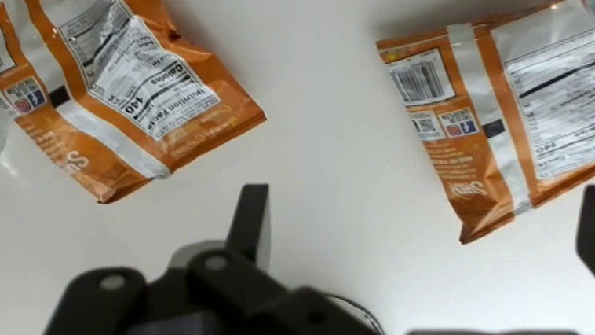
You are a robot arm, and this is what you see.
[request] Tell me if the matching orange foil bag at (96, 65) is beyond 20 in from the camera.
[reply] No
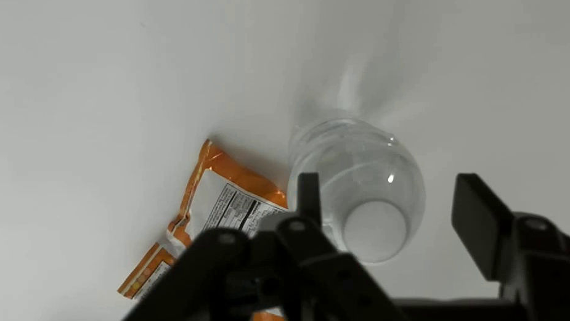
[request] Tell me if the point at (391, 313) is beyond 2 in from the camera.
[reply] Yes
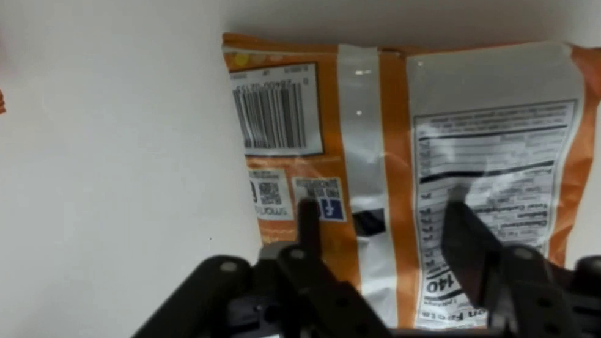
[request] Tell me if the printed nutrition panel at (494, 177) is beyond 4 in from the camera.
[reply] Yes
